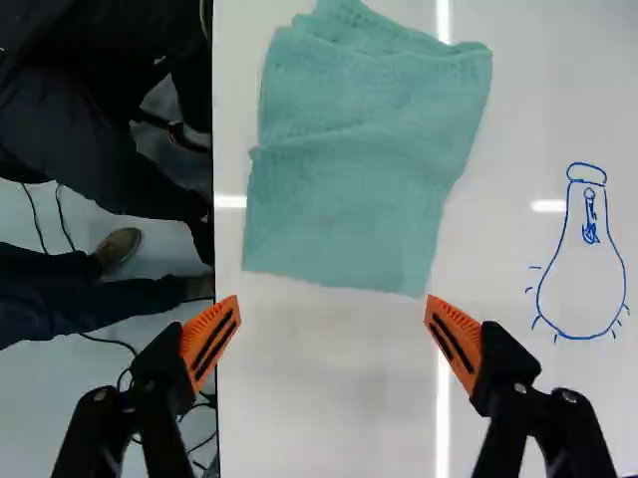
Question: Find which of the bulb located at column 580, row 269 and the folded green towel located at column 358, row 150 lies farther from the camera.
Answer: bulb

Question: How far is the white table located at column 329, row 397 from me, looking through this camera, in millimetres? Leave out the unit.
Answer: 214

Question: How far away from the viewer does the point at column 231, row 364 sit, in millimetres? Leave out the unit.
Answer: 216

